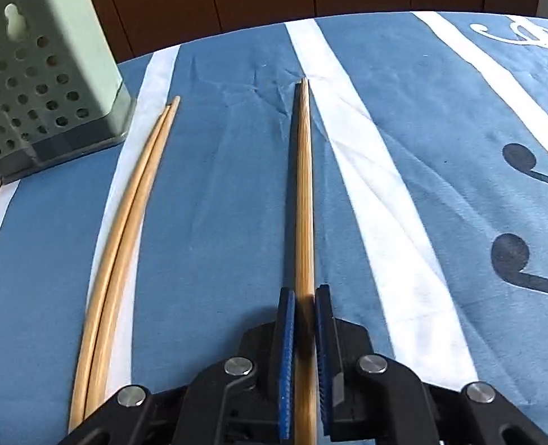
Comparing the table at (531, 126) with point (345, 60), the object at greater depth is point (345, 60).
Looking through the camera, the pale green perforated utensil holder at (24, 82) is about 163 mm away.
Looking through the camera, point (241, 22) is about 1181 mm away.
